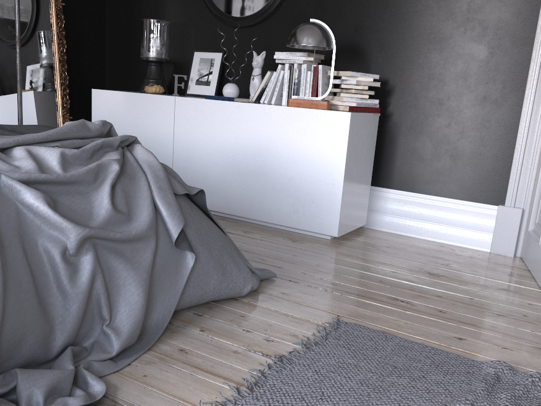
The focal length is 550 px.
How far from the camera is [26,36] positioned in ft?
15.1

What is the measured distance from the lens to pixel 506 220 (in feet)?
12.3

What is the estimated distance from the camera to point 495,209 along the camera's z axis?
12.5 ft

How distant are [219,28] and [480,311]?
129 inches

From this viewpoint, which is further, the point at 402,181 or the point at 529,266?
the point at 402,181

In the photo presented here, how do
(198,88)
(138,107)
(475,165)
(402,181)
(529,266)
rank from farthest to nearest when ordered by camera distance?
(198,88) > (138,107) > (402,181) > (475,165) > (529,266)

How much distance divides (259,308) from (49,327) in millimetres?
993

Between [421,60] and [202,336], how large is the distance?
2.72 m

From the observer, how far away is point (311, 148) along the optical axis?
148 inches

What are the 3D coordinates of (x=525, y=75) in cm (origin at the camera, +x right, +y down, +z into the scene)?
(167, -84, 363)

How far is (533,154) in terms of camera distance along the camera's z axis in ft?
12.0

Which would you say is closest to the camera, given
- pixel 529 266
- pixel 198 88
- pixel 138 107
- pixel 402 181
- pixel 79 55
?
pixel 529 266

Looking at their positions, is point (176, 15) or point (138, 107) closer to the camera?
point (138, 107)

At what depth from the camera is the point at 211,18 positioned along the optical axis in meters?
4.81

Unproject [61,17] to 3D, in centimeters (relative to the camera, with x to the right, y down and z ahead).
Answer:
(-184, -163, 485)

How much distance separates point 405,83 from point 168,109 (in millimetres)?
1816

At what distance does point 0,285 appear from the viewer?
1609 millimetres

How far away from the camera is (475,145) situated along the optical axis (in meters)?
3.84

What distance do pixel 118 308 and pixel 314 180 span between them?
2.06 meters

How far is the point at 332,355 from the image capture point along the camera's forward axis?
210cm

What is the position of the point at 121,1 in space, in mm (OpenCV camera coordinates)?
(-1426, -1923, 5296)

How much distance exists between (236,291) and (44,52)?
3321mm

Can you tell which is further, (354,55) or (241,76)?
(241,76)
